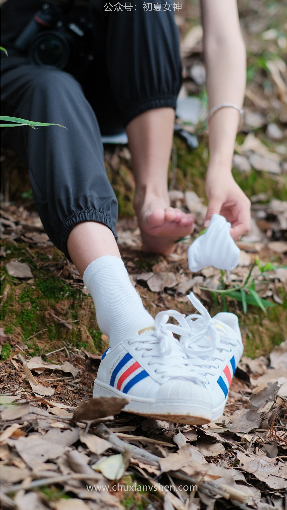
Question: Estimate how far the white crew sock at [114, 298] lies from the crumpled white sock in hand at [214, 247] in the physical scene. Report lengths in cm.
Answer: 27.1 cm

Question: Work out how far the crumpled white sock in hand at [214, 247] is from the camera's viewpoint. Report lengths in cm.
Answer: 109.4 cm

Question: I want to know how far the white crew sock at [114, 298] is from the camera. Report lengths in cm.
Answer: 90.4 cm

